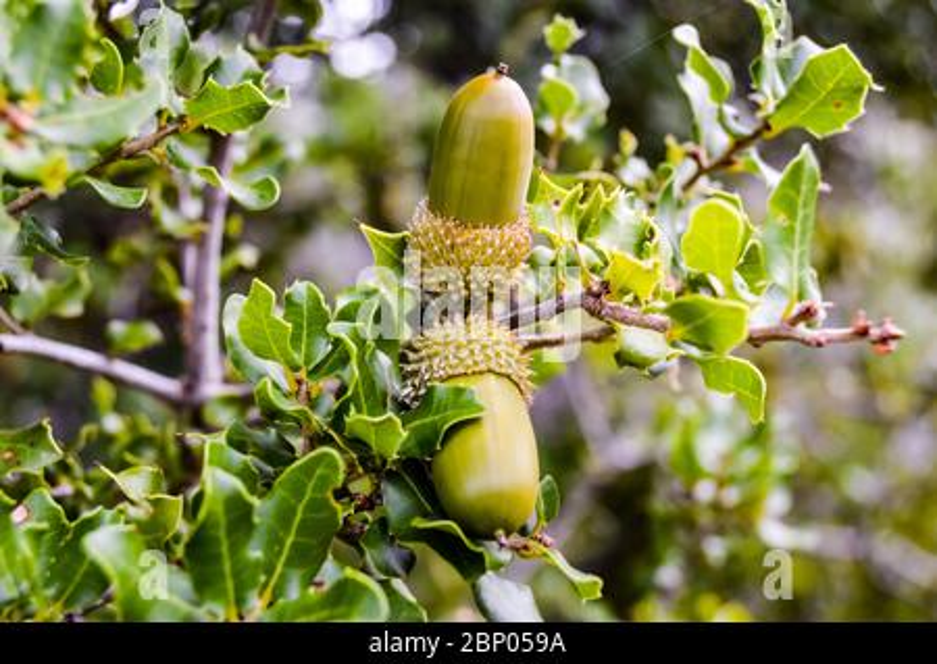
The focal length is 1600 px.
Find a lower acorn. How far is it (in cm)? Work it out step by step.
Location: (490, 440)
Edge pixels: (463, 323), (500, 529)
Apparent size = √((500 - 463)² + (529 - 323)²) = 209 px
Physical size ≈ 3.3 cm
Distance from the camera = focal length × physical size / apparent size = 1600 × 3.3 / 209 = 25.3 cm
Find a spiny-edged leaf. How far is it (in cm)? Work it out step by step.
Location: (794, 225)
Edge pixels: (790, 304), (804, 146)
Apparent size = √((804 - 790)² + (304 - 146)²) = 159 px
Physical size ≈ 2.6 cm
Distance from the camera = focal length × physical size / apparent size = 1600 × 2.6 / 159 = 26.2 cm
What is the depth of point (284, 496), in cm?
23.1
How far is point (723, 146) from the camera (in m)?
0.32
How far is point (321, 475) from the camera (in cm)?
23.2
